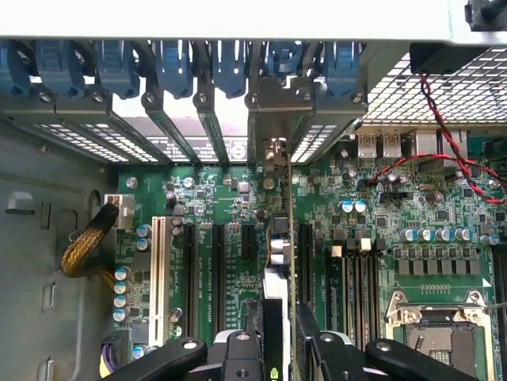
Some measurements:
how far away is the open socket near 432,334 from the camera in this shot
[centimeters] 21.9 centimeters, roughly.
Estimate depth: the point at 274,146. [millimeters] Looks like 174 millimeters.
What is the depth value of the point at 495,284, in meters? Somewhere near 0.225 meters.
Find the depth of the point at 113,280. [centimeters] Roughly 22.1 centimeters.
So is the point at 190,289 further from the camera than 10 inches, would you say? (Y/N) N
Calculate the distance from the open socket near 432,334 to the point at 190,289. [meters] Straight line: 0.175 meters.
